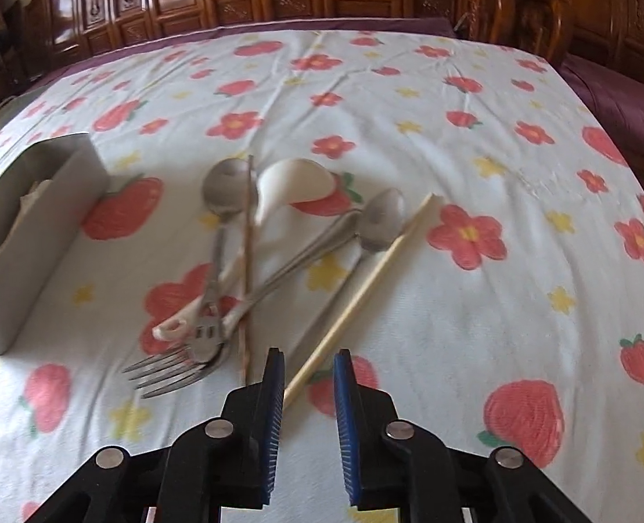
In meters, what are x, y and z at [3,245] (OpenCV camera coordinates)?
(-0.222, -0.014, 0.176)

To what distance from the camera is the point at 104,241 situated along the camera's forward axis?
0.799 feet

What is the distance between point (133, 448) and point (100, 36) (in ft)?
5.722

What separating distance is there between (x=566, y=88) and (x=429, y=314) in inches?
18.33

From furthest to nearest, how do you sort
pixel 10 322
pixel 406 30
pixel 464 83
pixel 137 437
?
pixel 406 30 → pixel 464 83 → pixel 10 322 → pixel 137 437

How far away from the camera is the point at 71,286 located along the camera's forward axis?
21.8 cm

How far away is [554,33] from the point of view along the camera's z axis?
0.483 m

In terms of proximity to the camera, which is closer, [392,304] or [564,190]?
[392,304]

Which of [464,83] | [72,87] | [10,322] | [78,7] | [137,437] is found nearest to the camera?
[137,437]

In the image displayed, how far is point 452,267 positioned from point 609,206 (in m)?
0.183

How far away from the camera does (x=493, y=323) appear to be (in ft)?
0.597

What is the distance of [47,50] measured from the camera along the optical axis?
3.913 ft

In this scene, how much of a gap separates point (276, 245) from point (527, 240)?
171mm

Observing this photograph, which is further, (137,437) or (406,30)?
(406,30)

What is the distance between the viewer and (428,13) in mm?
933

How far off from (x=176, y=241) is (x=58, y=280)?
0.349ft

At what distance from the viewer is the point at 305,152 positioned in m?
0.290

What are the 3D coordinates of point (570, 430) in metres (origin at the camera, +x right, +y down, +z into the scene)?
(0.131, 0.086, 0.138)

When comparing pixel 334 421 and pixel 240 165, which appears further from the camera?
pixel 240 165

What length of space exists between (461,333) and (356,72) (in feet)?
1.147

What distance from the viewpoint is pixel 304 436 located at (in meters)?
0.153

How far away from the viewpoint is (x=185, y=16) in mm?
1074

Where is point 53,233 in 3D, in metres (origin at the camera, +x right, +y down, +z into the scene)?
(-0.213, -0.025, 0.226)
